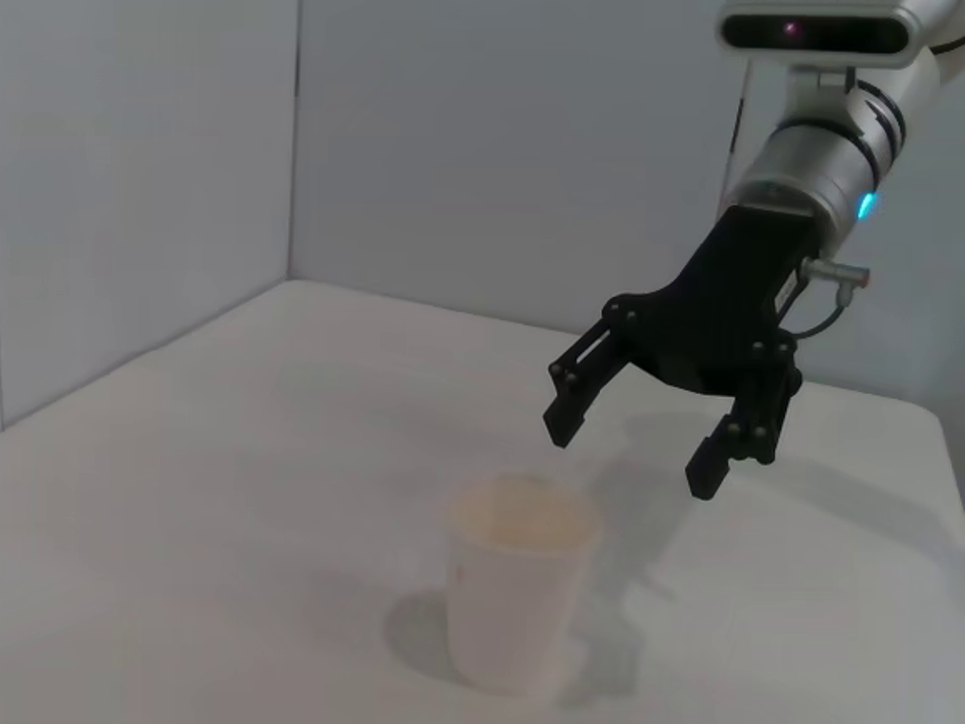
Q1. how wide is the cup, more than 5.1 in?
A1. No.

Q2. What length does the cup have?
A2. About 3.9 in.

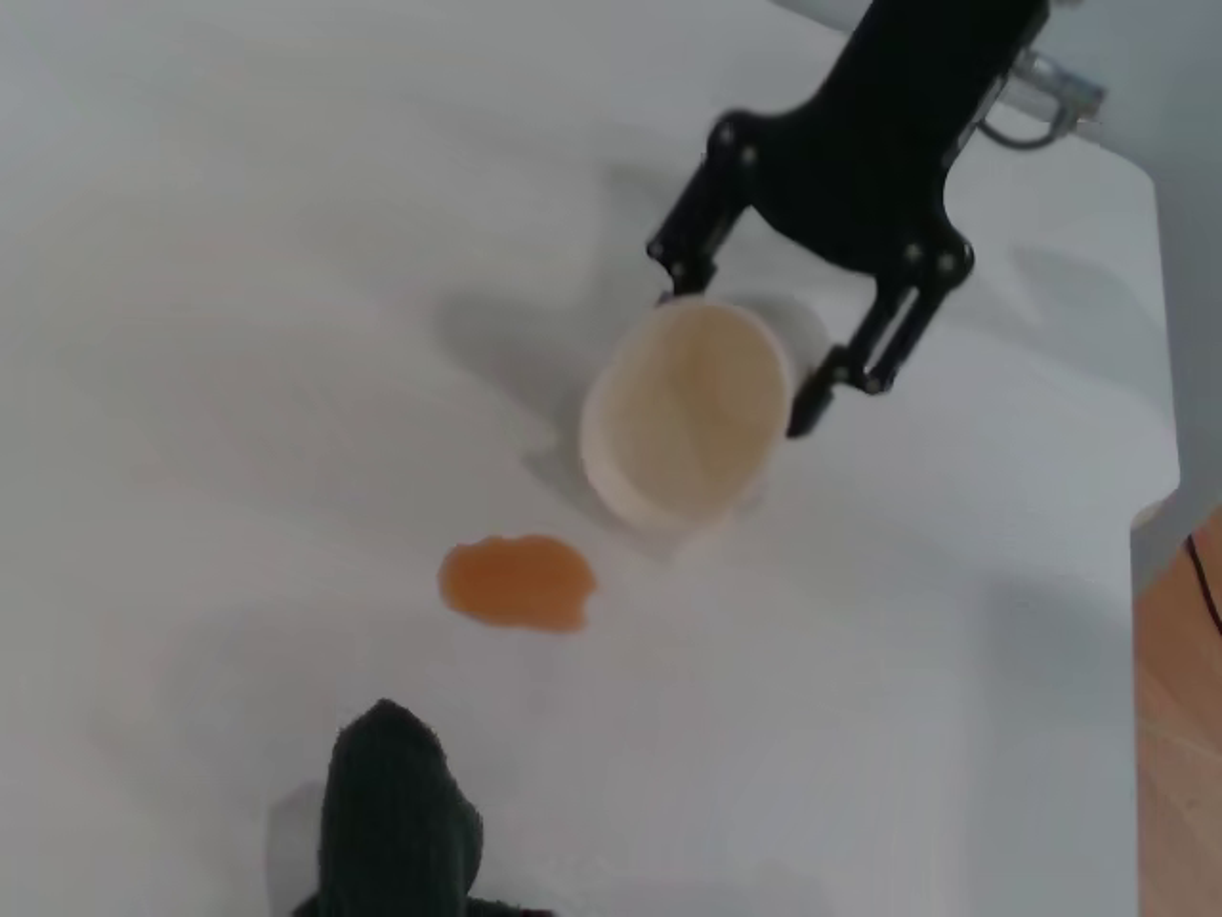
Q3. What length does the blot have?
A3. About 1.9 in.

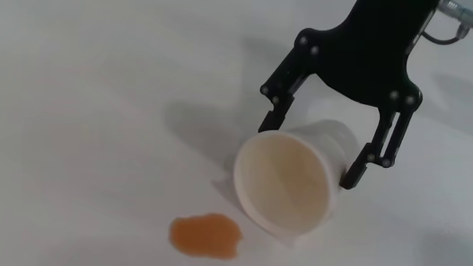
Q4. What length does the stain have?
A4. About 1.8 in.

